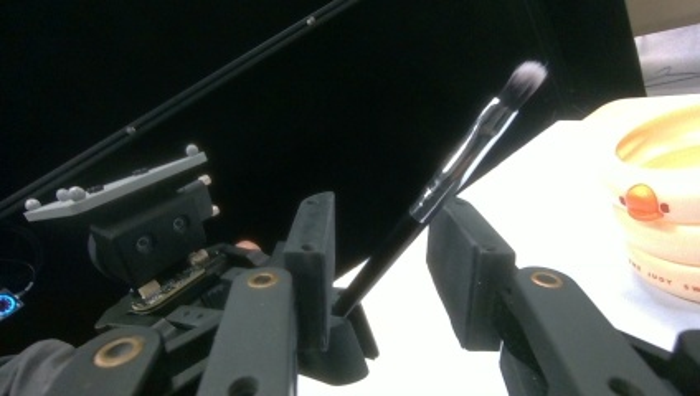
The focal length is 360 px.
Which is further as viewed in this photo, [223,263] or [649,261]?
[649,261]

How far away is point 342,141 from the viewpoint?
44.32 inches

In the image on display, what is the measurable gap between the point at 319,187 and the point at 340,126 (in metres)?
0.202

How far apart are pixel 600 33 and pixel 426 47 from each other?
0.624 meters

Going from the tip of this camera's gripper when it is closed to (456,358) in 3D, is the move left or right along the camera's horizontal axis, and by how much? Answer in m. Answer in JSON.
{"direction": "right", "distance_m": 0.077}

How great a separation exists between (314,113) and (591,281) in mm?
920

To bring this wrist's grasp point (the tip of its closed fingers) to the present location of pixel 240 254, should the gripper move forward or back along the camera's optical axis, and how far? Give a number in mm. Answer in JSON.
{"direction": "forward", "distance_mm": 77}

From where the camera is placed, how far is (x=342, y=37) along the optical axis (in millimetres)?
1072

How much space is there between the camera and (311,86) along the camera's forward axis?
3.523 feet

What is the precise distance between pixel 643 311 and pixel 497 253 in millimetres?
251

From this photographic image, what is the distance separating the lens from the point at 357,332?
0.117 meters

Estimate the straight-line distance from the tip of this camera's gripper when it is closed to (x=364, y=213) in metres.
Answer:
1.077

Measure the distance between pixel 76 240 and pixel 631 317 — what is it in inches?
48.32

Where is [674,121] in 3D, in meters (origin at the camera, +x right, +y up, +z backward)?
(0.225, 0.053, -0.247)

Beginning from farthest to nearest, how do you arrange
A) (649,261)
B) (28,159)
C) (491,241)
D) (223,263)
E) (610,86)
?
1. (610,86)
2. (28,159)
3. (649,261)
4. (223,263)
5. (491,241)

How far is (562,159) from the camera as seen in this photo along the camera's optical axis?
45.2 cm

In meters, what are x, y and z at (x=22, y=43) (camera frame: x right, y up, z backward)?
(-0.806, 0.380, -0.881)

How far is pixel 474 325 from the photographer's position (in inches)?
2.98

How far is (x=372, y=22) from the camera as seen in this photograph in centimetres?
108.9

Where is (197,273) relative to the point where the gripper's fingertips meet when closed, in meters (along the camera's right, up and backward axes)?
(-0.085, -0.031, -0.066)

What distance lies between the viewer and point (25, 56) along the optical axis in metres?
0.888

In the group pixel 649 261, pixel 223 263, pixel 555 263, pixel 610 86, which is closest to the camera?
pixel 223 263

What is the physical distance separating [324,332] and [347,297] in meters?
0.033

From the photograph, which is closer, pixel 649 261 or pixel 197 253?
pixel 197 253

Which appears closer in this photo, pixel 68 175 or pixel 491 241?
pixel 491 241

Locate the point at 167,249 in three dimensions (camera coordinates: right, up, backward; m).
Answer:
(-0.088, -0.025, -0.173)

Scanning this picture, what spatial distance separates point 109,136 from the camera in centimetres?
97.2
